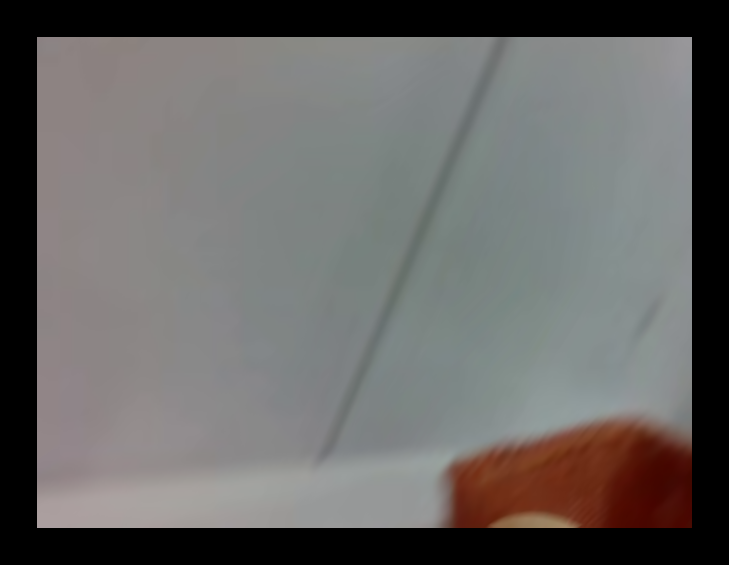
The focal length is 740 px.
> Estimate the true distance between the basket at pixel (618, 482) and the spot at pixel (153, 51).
approx 41 cm
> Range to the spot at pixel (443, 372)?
It's 58 cm away.
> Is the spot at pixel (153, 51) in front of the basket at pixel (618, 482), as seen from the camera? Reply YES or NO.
YES
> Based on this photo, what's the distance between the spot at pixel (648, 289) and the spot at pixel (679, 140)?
Somewhere around 16 cm.
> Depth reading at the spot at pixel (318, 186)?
That's 40 cm.
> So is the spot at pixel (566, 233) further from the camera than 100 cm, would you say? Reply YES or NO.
NO
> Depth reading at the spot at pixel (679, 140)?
Close to 62 cm.
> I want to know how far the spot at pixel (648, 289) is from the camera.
72 cm, roughly.
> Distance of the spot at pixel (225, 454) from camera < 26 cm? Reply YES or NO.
NO
